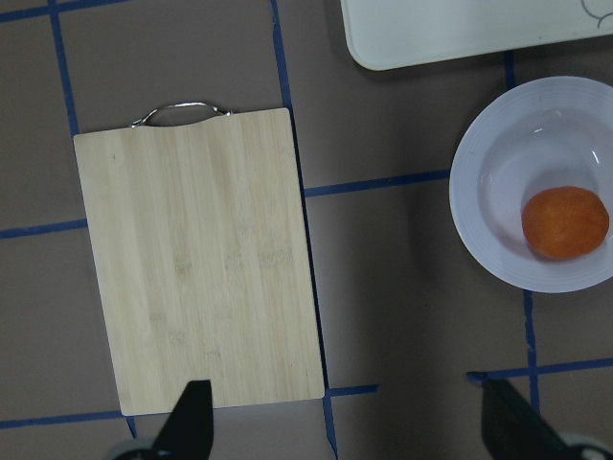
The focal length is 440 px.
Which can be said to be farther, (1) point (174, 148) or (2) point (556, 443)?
(1) point (174, 148)

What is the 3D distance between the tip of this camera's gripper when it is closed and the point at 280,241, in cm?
34.4

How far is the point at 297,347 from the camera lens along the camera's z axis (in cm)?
51.5

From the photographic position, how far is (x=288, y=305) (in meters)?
0.508

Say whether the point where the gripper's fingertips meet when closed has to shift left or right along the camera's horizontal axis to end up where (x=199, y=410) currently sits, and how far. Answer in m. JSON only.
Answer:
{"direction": "left", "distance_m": 0.045}

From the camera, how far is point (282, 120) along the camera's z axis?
481 mm

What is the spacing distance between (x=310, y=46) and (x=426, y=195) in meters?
0.205

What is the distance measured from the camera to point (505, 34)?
0.468 metres

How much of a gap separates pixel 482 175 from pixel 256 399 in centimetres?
36.0

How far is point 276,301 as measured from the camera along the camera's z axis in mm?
508

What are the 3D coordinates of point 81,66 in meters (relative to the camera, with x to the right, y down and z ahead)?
(-0.253, -0.180, 0.488)

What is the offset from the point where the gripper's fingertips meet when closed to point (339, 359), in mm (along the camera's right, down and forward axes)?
(22, 95, 361)

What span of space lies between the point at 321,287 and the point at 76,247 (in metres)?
0.289

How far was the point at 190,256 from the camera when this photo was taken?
1.653 feet

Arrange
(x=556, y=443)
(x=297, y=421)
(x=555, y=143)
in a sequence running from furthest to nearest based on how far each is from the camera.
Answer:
(x=297, y=421)
(x=555, y=143)
(x=556, y=443)

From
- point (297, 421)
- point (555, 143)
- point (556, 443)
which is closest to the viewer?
point (556, 443)

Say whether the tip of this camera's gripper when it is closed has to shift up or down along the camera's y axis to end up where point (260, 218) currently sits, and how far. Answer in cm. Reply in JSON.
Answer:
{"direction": "up", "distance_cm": 7.1}

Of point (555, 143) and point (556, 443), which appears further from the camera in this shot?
point (555, 143)

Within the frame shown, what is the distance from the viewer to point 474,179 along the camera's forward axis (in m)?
0.462

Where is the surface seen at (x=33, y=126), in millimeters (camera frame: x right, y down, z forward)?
(-314, -117, 498)

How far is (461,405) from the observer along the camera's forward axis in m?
0.524

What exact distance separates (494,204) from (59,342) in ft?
1.732

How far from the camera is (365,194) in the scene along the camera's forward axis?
496 mm

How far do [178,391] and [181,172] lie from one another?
25.8cm

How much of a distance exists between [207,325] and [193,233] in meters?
0.108

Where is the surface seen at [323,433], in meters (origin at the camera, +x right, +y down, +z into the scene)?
(0.015, 0.247, 0.534)

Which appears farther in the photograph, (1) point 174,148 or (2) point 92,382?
(2) point 92,382
